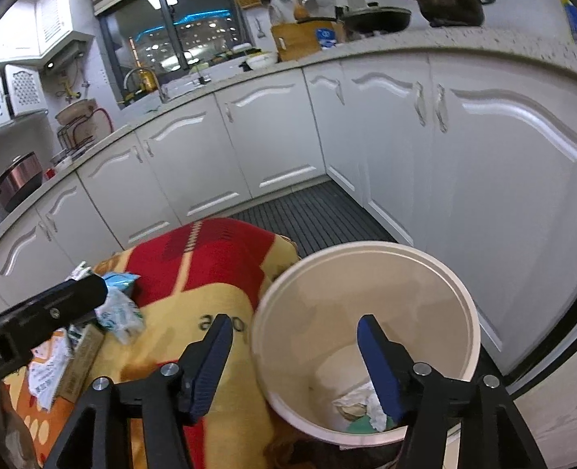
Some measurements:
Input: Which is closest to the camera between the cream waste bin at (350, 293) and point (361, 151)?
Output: cream waste bin at (350, 293)
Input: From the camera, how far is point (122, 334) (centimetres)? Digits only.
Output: 20.0
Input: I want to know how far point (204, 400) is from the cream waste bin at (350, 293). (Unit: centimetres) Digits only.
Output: 34.1
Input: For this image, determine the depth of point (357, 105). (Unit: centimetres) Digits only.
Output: 78.2
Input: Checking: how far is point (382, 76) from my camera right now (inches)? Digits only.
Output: 22.4
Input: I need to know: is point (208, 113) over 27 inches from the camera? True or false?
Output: true
